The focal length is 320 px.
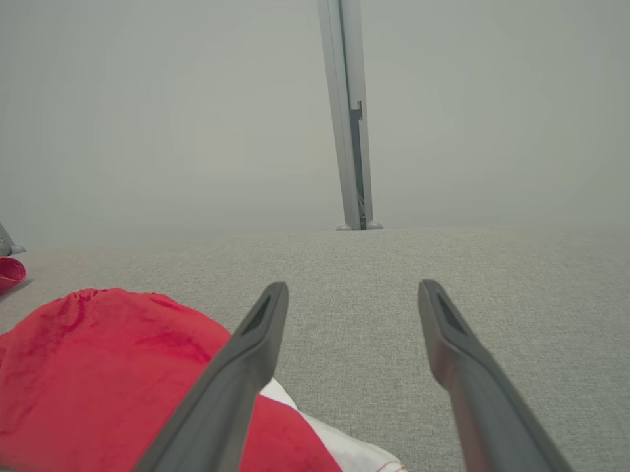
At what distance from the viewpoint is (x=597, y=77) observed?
0.545 metres

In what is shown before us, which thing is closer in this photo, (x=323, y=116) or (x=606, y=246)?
(x=606, y=246)

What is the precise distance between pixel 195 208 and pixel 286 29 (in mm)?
443

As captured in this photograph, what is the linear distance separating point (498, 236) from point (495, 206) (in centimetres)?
35.4

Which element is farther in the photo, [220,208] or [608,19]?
[220,208]

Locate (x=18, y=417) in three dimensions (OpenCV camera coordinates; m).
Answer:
(-0.182, 0.111, 0.201)

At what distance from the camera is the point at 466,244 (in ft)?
1.248

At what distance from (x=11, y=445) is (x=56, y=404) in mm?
29

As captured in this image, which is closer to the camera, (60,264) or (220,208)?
(60,264)

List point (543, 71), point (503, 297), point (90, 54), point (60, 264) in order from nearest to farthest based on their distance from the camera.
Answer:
point (503, 297), point (60, 264), point (543, 71), point (90, 54)

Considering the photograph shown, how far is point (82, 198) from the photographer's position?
0.881 meters

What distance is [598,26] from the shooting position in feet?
1.681

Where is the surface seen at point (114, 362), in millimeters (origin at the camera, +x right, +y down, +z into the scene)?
(-141, 90, 235)

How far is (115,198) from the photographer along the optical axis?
86.3 centimetres

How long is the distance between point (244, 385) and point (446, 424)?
17.2 cm

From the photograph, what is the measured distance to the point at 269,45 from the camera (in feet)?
2.097

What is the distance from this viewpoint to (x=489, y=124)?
623 mm

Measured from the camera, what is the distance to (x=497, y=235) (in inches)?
15.53

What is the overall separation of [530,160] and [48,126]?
3.480ft

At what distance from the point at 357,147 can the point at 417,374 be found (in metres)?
0.563

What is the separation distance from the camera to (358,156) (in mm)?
712

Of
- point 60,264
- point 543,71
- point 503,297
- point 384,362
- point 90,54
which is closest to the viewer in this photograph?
point 384,362

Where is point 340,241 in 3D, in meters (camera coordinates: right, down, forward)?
(0.034, 0.008, 0.434)
